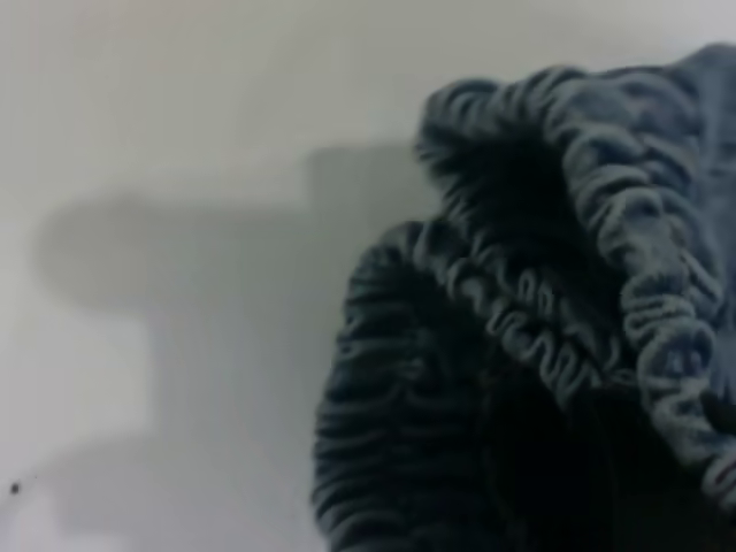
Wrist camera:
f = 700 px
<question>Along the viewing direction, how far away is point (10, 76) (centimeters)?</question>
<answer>18.2 cm</answer>
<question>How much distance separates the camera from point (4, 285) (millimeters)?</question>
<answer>174 mm</answer>
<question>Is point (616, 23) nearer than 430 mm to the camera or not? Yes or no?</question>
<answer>Yes</answer>
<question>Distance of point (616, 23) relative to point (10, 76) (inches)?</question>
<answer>7.1 in</answer>
